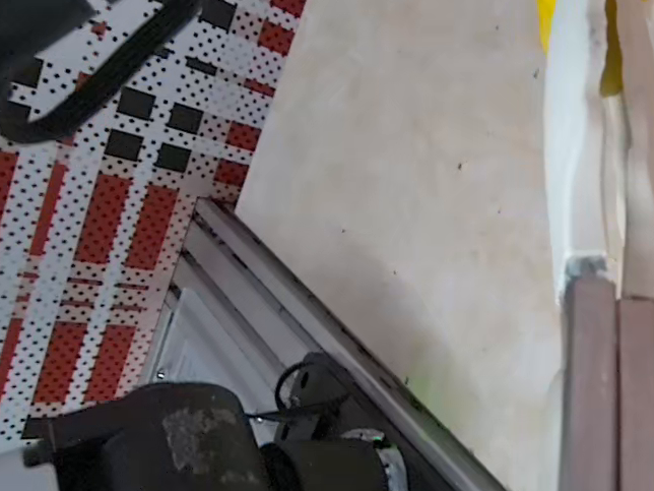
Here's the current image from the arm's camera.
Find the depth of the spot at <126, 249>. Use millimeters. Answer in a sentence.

The range from the camera to the spot at <126, 249> is 631 mm.

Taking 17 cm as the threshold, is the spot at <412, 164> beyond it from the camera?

yes

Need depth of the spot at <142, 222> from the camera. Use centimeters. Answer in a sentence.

The spot at <142, 222> is at a depth of 62.9 cm.

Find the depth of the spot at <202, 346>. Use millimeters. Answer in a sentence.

The estimated depth of the spot at <202, 346> from the camera is 593 mm.

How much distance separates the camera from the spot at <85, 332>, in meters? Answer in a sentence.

The camera is separated from the spot at <85, 332> by 0.644 m.

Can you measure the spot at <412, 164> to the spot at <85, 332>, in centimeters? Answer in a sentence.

In the real scene, the spot at <412, 164> and the spot at <85, 332> are separated by 33.7 cm, point to point.

